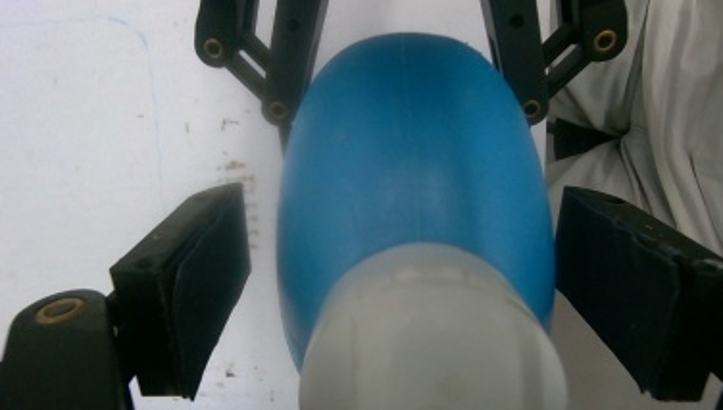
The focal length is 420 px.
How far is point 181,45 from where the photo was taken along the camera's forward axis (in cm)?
31.6

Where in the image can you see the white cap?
(433, 349)

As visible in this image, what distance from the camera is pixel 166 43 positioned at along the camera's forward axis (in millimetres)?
317

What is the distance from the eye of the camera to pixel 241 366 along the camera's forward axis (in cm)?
36.1

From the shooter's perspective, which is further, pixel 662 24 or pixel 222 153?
pixel 662 24

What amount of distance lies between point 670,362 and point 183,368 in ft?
0.323

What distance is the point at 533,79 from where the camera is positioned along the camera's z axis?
92mm

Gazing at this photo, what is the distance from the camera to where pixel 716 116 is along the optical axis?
0.351m

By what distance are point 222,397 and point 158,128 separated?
236mm

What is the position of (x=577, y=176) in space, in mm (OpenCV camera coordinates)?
(239, -32, 459)

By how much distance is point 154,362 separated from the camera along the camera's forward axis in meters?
0.086

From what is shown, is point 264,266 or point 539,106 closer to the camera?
point 539,106

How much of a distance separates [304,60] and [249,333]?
30.9cm

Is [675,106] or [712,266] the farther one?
[675,106]

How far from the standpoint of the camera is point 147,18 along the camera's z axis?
0.314 m

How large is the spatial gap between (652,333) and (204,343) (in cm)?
9.8

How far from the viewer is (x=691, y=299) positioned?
0.077 m

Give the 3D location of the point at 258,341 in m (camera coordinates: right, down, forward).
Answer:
(-0.087, 0.116, 0.356)
